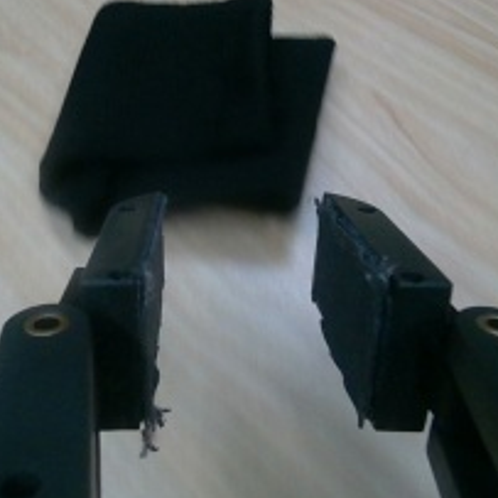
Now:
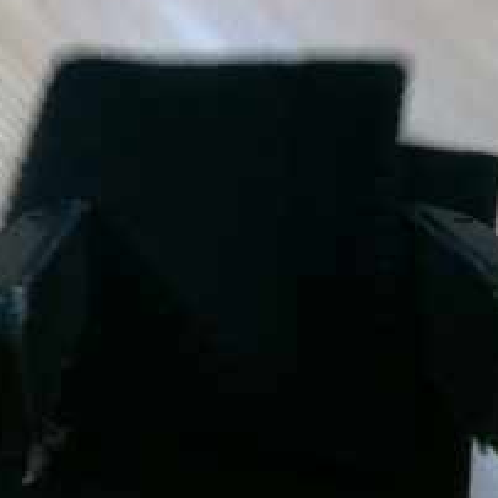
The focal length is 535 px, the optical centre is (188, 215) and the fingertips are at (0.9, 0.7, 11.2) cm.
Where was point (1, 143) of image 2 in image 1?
[65, 67]
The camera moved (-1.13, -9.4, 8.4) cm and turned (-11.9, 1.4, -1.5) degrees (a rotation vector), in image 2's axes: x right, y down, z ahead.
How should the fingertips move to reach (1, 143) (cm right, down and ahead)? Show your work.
Match in image 1: (65, 67)
Lens distortion: small
Corrected for the turn = (65, 67) rotated by (11.9, -1.4, 1.5) degrees = (46, -67)
Shift in y = -67 - 143 = -210 px
Pixels from centre = -67 - 215 = -282 px
Depth = (focal length * move down - pixels from centre * move ahead) / shift = (535 * (-9.4) - (-282) * 8.4) / (-210) = (-5029 - (-2368.8)) / (-210) = -2660.2 / (-210) = 12.7 cm
Right of the camera = (x - centre x) * depth / focal length = (1 - 188) * 12.7 / 535 = -4.4 cm
Down from the camera = (y - centre y) * depth / focal length = (143 - 215) * 12.7 / 535 = -1.7 cm
From the fingertips = (right, down, depth) - fingertips = (-4.4, -1.7, 12.7) - (0.9, 0.7, 11.2) = (-5.3, -2.4, 1.5) cm
Between the fingers? no
